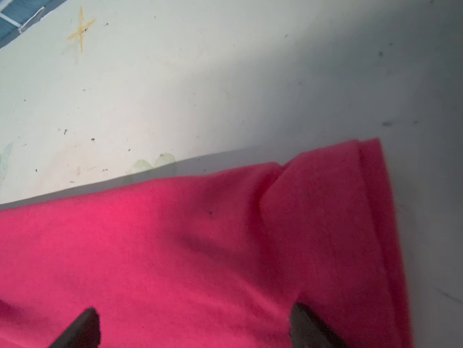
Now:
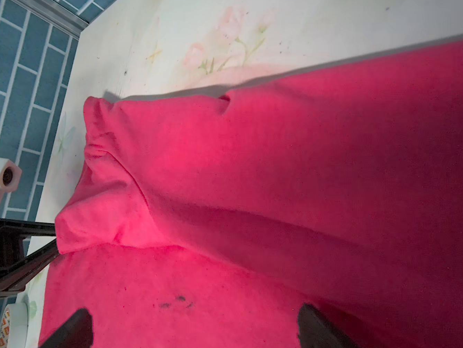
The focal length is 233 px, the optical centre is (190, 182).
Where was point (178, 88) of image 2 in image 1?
out of view
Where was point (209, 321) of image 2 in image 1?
out of view
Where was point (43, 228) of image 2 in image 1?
moved
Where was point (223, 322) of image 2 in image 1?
out of view
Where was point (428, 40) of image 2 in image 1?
[6, 202]
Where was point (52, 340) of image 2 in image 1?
on the gripper
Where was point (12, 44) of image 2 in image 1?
out of view
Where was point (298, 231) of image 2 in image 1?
out of view
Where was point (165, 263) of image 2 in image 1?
out of view
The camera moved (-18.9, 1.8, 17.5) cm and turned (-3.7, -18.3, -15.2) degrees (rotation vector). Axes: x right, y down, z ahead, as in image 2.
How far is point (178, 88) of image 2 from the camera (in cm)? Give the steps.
Match in image 1: out of view, so can't triangulate
Estimated depth ≈ 20.5 cm
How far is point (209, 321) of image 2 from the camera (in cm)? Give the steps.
Match in image 1: out of view, so can't triangulate
Estimated depth ≈ 13.6 cm
